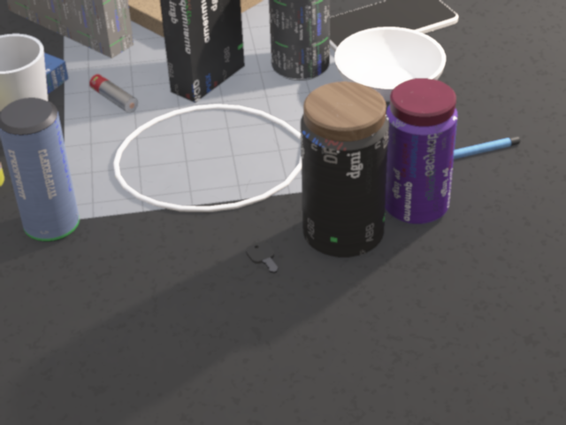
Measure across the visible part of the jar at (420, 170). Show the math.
Actual span ~ 13.7 cm
Edge pixels: (420, 223), (422, 78)
Apparent span = sqrt((422 - 420)**2 + (223 - 78)**2) = 145 px
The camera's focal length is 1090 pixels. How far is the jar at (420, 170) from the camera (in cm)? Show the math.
Depth = focal length * actual span / apparent span = 1090 * 13.7 / 145 = 103.0 cm
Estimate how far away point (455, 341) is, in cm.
92.4
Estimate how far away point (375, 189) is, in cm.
95.6
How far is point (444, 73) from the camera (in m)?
1.222
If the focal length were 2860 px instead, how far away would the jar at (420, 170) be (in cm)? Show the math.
Depth = focal length * actual span / apparent span = 2860 * 13.7 / 145 = 270.2 cm
